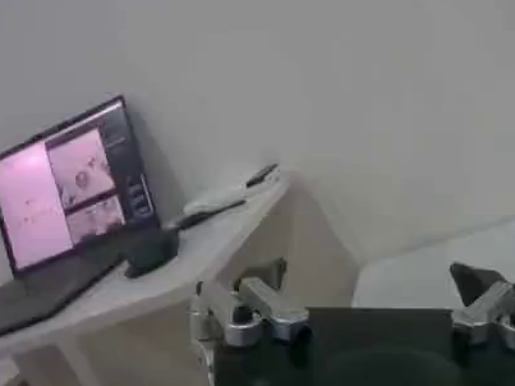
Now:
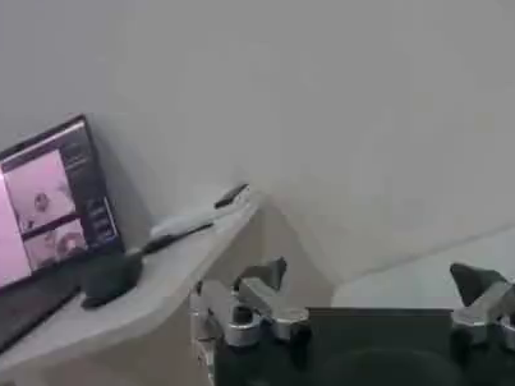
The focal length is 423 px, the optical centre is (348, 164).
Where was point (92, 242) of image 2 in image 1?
[129, 217]
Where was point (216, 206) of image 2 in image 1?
[247, 185]
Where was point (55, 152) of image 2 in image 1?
[95, 132]
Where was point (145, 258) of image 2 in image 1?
[180, 233]
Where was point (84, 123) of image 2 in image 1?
[122, 103]
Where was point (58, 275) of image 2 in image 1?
[98, 247]
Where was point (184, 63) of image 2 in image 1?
[217, 45]
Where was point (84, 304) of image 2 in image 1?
[126, 274]
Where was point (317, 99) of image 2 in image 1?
[346, 81]
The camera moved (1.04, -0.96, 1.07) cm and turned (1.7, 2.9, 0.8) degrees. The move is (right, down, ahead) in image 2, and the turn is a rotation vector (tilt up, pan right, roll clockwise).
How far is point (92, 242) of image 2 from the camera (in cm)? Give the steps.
Match in image 1: (129, 217)
Lens distortion: small
Without the rotation = (129, 217) rotated by (-1.7, -2.9, -0.8) degrees = (101, 235)
Parallax in x = 101 - 92 = 9 px, too small to triangulate
Estimated depth ≈ 71.0 cm
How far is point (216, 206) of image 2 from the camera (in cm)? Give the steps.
Match in image 1: (247, 185)
Lens distortion: small
Without the rotation = (247, 185) rotated by (-1.7, -2.9, -0.8) degrees = (224, 200)
Parallax in x = 224 - 216 = 8 px, too small to triangulate
Estimated depth ≈ 66.5 cm
